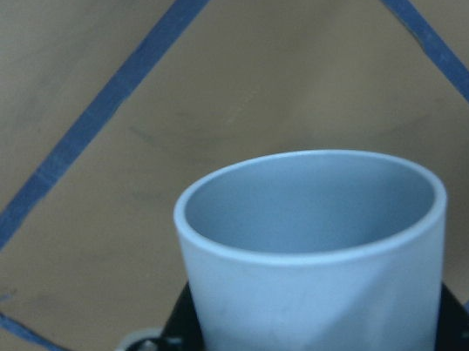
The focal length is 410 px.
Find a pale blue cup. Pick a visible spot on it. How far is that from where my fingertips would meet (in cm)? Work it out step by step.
Where the fingertips would meet: at (310, 291), depth ~ 16.0 cm
Pale blue cup: at (297, 240), depth ~ 16.2 cm
Forward = object depth - fingertip depth = 16.2 - 16.0 = 0.2 cm
Right of the fingertips ~ -0.5 cm
Down from the fingertips ~ -2.0 cm
Distance = sqrt(forward**2 + right**2 + down**2) = sqrt(0.2**2 + (-0.5)**2 + (-2.0)**2) = 2.1 cm
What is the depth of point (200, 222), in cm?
14.3
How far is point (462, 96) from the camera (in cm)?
20.4
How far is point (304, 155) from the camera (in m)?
0.16
